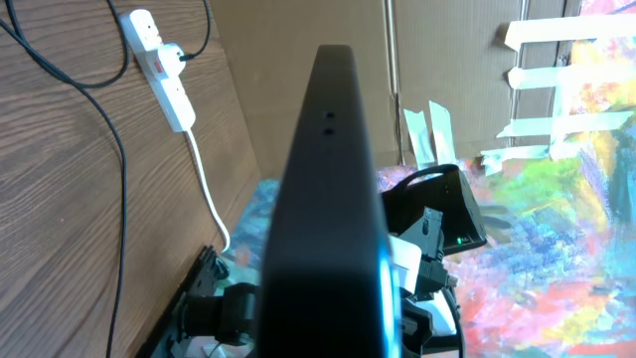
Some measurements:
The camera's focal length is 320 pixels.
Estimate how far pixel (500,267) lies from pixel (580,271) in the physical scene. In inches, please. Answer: Approximately 10.7 in
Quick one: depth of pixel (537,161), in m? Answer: Approximately 0.933 m
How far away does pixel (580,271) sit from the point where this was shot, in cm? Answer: Approximately 112.0 cm
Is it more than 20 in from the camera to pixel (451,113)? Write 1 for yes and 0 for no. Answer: 1
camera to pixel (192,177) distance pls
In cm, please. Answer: Approximately 65.3 cm
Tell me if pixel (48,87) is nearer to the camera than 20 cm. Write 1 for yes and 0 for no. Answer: 0
